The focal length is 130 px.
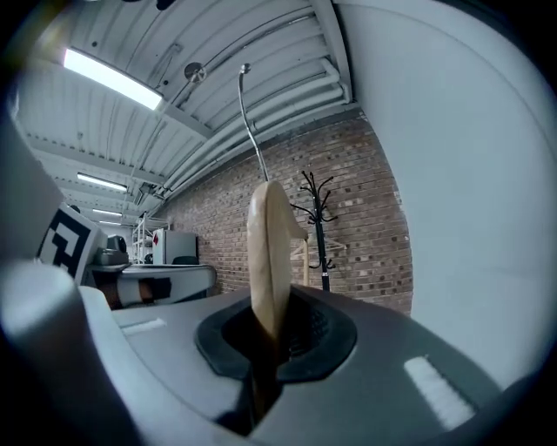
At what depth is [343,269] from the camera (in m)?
0.96

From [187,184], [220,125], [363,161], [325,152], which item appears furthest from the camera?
[187,184]

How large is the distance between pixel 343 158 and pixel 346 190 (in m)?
0.30

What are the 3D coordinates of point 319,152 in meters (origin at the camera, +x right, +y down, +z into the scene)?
(0.374, -0.665, 1.152)

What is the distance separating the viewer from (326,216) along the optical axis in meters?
1.07

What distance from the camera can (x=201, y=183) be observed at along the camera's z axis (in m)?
2.01

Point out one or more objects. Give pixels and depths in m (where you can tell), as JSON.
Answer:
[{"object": "rack", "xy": [319, 226], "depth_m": 0.874}, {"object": "hanger", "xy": [267, 253]}]

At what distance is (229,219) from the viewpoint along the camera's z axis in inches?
62.01

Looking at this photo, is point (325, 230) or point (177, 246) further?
point (177, 246)

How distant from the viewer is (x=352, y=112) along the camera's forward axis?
1027 mm

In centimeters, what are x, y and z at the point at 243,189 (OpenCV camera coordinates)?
(-45.3, -38.2, 152.6)

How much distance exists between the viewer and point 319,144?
116.0 cm

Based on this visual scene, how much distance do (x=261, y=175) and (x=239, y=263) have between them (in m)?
1.03

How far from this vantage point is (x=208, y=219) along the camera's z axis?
5.842 feet

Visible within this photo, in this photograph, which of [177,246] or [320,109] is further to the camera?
[177,246]

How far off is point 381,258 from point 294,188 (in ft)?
3.12

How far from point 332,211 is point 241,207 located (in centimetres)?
100.7

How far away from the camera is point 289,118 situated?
116.9 centimetres
